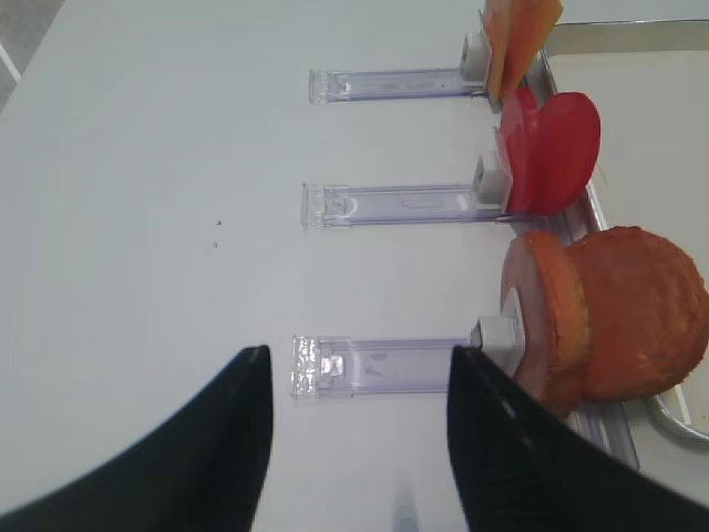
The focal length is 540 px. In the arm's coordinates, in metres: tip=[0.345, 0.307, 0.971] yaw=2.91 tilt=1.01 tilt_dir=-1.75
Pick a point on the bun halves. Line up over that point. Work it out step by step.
Bun halves: pixel (620, 321)
Where the gripper would land: (387, 522)
Gap right in the image ≈ 0.122 m
Gap up in the image ≈ 0.079 m
Image right, in the arm's axes = (cos(yaw), sin(yaw)) = (cos(2.91), sin(2.91)) = (-0.973, 0.230)
Image up, in the arm's axes = (-sin(yaw), cos(yaw)) = (-0.230, -0.973)
Move = gap right × image right + gap up × image up = 0.122 × (-0.973, 0.230) + 0.079 × (-0.230, -0.973) = (-0.137, -0.049) m
Target = tip + move = (0.345, 0.307) + (-0.137, -0.049) = (0.208, 0.258) m
Length of the move = √((-0.137)² + (-0.049)²) = 0.145 m
Lined up before moving (within 0.02 m)? 0.145 ≥ 0.02, so no
